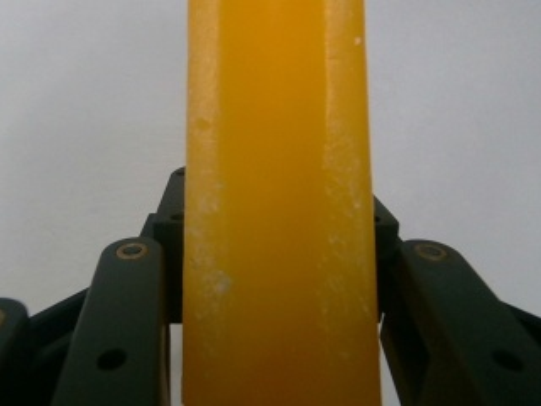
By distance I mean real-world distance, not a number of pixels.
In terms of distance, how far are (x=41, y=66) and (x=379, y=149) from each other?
6.51 inches

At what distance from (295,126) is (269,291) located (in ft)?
0.109

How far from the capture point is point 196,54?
7.7cm

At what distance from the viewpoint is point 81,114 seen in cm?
16.2

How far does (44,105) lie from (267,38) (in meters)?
0.132

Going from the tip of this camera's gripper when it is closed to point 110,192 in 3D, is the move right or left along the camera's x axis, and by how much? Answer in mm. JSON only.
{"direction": "left", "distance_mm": 66}

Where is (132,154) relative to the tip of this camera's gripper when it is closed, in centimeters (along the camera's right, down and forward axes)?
(-5.8, -1.7, 5.5)

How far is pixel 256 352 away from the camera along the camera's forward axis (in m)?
0.068

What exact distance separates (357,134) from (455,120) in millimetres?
140

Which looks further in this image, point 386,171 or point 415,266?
point 386,171

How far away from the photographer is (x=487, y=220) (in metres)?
0.186

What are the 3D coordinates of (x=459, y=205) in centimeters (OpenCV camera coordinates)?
(9.0, 0.1, 18.5)

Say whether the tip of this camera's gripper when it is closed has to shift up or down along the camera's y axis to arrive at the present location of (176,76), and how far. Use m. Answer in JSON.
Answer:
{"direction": "up", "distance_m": 0.056}

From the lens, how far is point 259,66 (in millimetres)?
76

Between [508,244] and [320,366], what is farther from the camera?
[508,244]

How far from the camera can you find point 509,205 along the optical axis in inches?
7.45

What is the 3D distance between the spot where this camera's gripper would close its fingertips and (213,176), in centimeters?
3.5

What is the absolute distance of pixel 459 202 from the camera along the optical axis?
185 millimetres

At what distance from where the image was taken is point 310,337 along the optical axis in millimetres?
69

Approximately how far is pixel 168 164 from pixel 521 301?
17.6cm

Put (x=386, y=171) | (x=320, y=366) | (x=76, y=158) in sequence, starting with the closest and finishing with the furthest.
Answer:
(x=320, y=366)
(x=76, y=158)
(x=386, y=171)

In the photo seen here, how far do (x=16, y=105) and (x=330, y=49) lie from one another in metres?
0.151

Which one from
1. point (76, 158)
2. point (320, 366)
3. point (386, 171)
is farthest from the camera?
point (386, 171)

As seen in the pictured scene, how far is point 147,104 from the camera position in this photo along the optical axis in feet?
0.550

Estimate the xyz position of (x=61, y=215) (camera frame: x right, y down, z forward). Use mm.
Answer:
(-91, 6, 153)

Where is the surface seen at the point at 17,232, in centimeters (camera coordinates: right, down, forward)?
(-10.9, 1.3, 14.8)
